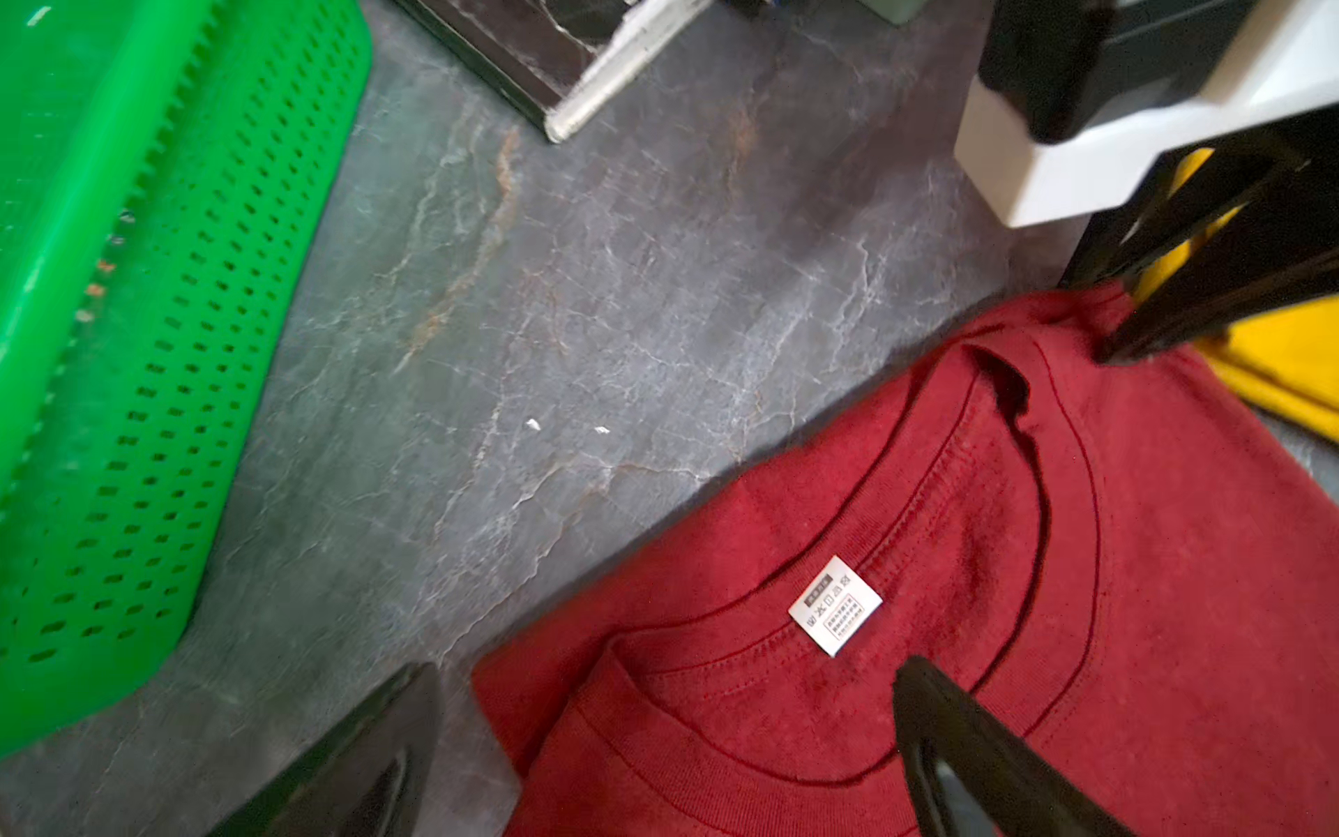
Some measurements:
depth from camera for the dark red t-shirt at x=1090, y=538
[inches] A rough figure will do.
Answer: 6
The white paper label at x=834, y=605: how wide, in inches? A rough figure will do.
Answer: 1
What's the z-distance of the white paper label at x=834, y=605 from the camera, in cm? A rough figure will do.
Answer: 16
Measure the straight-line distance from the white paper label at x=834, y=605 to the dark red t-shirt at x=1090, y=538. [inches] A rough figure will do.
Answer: 4
